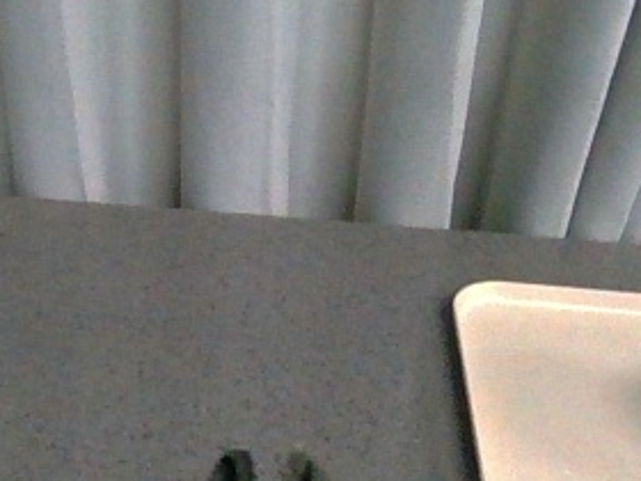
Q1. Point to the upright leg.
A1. This image doesn't seem to have an upright leg in it.

Q2. Camera distance of the surface at (408, 19)?
A2. The surface at (408, 19) lies at roughly 60.8 centimetres from the camera.

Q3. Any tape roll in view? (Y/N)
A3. N

Q4. At what distance from the camera does the surface at (566, 372) appear?
A4. As far as I can tell, the surface at (566, 372) is 54.5 centimetres from the camera.

Q5. Say the depth of the plate.
A5. Along the camera's viewing axis, the plate is 51.3 centimetres out.

